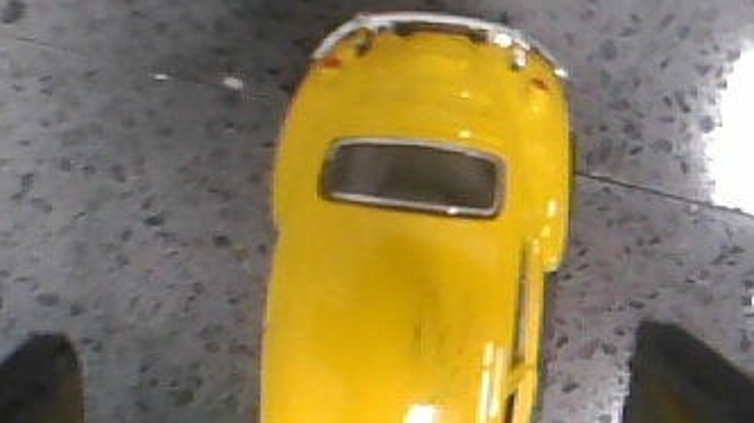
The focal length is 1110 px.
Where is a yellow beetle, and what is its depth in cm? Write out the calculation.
Position in the image: (424, 157)
Endpoints: (266, 332), (536, 361)
Apparent size = sqrt((536 - 266)^2 + (361 - 332)^2) = 272 px
Real size ≈ 3.9 cm
Depth = focal length * real size / apparent size = 1110 * 3.9 / 272 = 15.9 cm
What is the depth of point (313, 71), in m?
0.174
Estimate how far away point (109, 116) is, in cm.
19.6
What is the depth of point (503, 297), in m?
0.153
